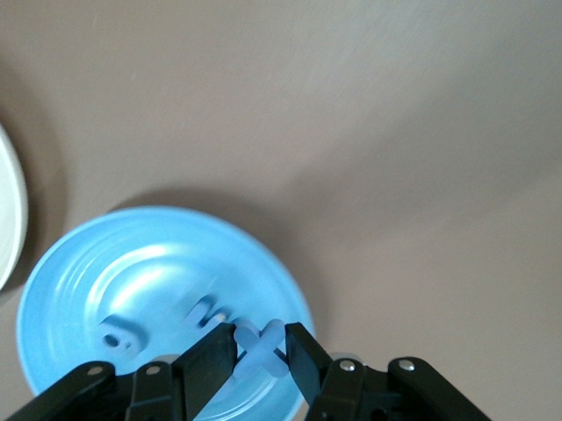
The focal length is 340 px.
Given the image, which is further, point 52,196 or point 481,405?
point 481,405

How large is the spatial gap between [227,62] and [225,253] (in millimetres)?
123

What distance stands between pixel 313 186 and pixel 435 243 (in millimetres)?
95

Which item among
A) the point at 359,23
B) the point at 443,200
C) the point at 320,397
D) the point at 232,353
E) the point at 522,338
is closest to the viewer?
the point at 320,397

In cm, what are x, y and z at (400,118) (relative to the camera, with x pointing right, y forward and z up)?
(7.6, 21.8, 6.0)

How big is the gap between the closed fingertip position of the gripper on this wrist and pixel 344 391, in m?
0.074

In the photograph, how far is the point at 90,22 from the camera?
0.207 m

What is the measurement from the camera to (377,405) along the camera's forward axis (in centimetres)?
9.8

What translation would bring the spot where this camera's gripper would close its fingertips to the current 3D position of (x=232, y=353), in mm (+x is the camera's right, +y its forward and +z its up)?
(-11, -15, -3)

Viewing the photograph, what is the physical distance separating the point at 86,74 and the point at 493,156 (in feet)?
0.884

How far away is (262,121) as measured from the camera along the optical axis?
0.719 feet

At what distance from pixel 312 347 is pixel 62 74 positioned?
22.3 cm

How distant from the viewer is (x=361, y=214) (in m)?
0.232

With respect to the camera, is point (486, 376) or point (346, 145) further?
point (486, 376)

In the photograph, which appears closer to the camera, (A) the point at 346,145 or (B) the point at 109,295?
(A) the point at 346,145

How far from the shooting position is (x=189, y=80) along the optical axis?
0.214 metres

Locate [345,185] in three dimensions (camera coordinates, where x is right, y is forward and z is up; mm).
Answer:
(42, 228, 18)

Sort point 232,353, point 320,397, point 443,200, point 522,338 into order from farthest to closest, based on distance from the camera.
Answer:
point 522,338 > point 443,200 > point 232,353 > point 320,397

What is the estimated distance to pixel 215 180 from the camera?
22.8 cm

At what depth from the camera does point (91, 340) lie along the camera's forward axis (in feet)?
0.819

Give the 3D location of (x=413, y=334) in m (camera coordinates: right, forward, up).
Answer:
(0.097, 0.252, -0.092)

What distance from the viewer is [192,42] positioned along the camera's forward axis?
20.9 cm

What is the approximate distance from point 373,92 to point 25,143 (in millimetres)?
231

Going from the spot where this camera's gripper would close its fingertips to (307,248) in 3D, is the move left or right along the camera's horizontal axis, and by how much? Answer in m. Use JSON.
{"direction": "right", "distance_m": 0.028}

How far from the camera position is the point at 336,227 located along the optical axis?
23.4 centimetres

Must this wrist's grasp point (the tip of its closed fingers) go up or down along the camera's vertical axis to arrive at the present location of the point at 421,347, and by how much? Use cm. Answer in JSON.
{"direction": "down", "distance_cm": 4.3}

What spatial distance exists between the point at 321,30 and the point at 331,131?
61 millimetres
